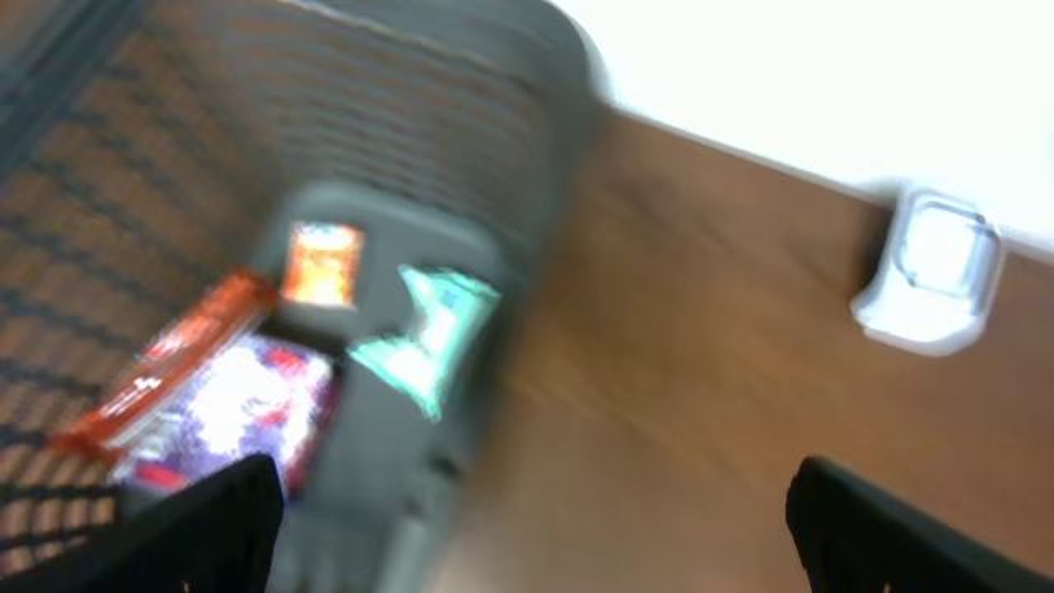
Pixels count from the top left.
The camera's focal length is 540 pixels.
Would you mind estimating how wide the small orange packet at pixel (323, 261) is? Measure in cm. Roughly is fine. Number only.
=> 7
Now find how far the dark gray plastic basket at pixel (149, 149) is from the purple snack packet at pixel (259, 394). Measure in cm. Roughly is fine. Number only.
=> 19
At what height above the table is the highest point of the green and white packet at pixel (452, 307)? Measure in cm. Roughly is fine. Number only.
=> 7
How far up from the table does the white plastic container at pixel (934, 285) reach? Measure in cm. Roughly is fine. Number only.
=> 9
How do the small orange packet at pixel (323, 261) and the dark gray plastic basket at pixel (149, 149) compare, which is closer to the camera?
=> dark gray plastic basket
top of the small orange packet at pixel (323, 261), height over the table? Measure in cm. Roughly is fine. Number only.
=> 6
